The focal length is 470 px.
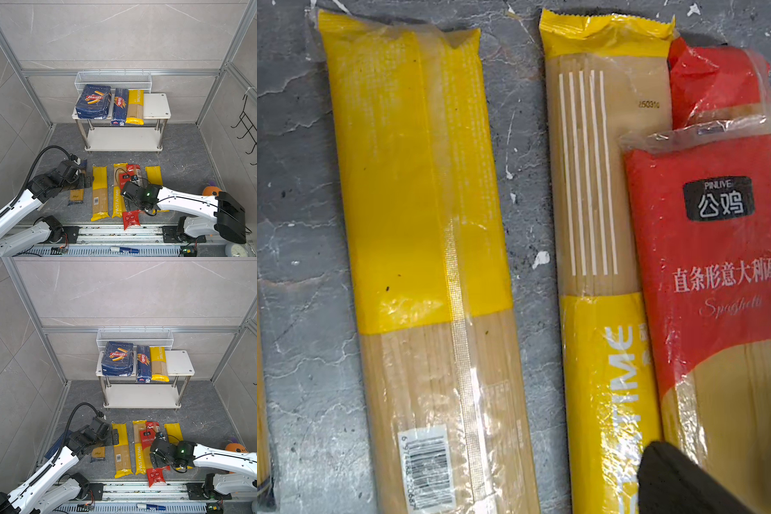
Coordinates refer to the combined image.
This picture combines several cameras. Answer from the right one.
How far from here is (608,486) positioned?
28.0cm

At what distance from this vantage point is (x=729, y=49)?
0.309 metres

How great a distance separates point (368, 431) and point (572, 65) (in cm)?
22.1

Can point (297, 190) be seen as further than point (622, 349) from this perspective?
No

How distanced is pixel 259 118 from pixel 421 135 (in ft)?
0.279

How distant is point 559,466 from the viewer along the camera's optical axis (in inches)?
11.73

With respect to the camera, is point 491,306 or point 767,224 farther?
point 767,224

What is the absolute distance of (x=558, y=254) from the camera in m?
0.285

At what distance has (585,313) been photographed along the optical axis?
0.912ft

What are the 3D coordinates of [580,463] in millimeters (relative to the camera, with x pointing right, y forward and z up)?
(33, 284, -105)

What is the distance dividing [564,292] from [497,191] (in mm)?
70

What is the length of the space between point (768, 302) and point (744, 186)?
0.198ft

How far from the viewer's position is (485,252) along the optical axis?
0.804 ft

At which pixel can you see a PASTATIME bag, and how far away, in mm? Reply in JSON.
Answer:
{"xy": [598, 219], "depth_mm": 277}

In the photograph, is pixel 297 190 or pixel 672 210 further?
pixel 672 210

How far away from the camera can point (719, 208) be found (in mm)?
282

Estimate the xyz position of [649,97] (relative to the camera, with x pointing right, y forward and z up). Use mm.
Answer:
(77, 291, 89)

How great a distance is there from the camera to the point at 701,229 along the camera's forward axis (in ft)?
0.918
